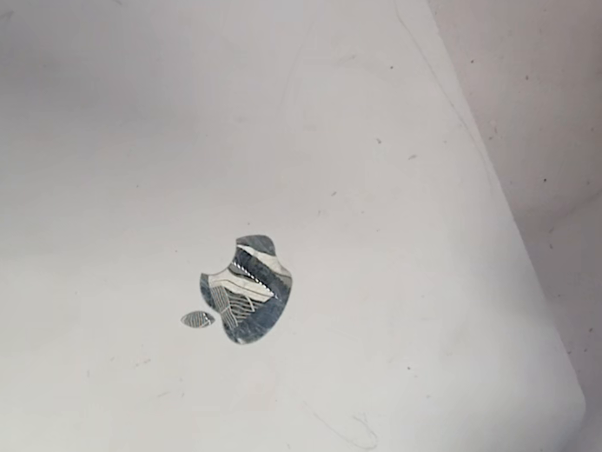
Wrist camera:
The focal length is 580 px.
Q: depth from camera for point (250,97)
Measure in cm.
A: About 19 cm.
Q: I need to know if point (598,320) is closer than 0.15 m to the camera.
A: no
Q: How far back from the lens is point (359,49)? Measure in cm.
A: Maybe 21 cm.
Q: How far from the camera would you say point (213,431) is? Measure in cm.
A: Point (213,431) sits about 19 cm away.
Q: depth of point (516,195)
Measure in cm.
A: Close to 27 cm.
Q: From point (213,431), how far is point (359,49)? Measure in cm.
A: About 13 cm.
